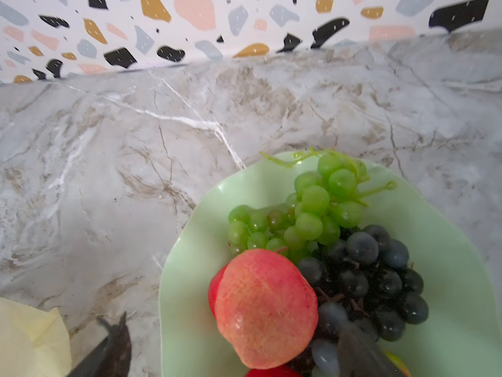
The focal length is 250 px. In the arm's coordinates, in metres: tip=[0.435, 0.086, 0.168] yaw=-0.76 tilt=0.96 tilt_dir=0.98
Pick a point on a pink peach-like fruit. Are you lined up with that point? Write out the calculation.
Pink peach-like fruit: at (264, 309)
Spot straight below the gripper: (253, 337)
Gap right in the image ≈ 0.007 m
Gap up in the image ≈ 0.012 m
Image right, in the arm's axes = (cos(yaw), sin(yaw)) = (cos(-0.76), sin(-0.76)) = (0.725, -0.689)
Image up, in the arm's axes = (-sin(yaw), cos(yaw)) = (0.689, 0.725)
Move = gap right × image right + gap up × image up = 0.007 × (0.725, -0.689) + 0.012 × (0.689, 0.725) = (0.013, 0.004) m
Goal = tip + move = (0.435, 0.086) + (0.013, 0.004) = (0.448, 0.090) m
Length of the move = √(0.013² + 0.004²) = 0.014 m
Lined up (within 0.02 m)? 0.014 < 0.02, so yes
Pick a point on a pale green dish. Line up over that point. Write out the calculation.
Pale green dish: at (188, 281)
Spot straight below the gripper: (253, 337)
Gap right in the image ≈ -0.066 m
Gap up in the image ≈ 0.037 m
Image right, in the arm's axes = (cos(yaw), sin(yaw)) = (cos(-0.76), sin(-0.76)) = (0.725, -0.689)
Image up, in the arm's axes = (-sin(yaw), cos(yaw)) = (0.689, 0.725)
Move = gap right × image right + gap up × image up = -0.066 × (0.725, -0.689) + 0.037 × (0.689, 0.725) = (-0.022, 0.072) m
Goal = tip + move = (0.435, 0.086) + (-0.022, 0.072) = (0.413, 0.158) m
Length of the move = √((-0.022)² + 0.072²) = 0.075 m
Lined up to begin with (within 0.02 m)? 0.075 ≥ 0.02, so no
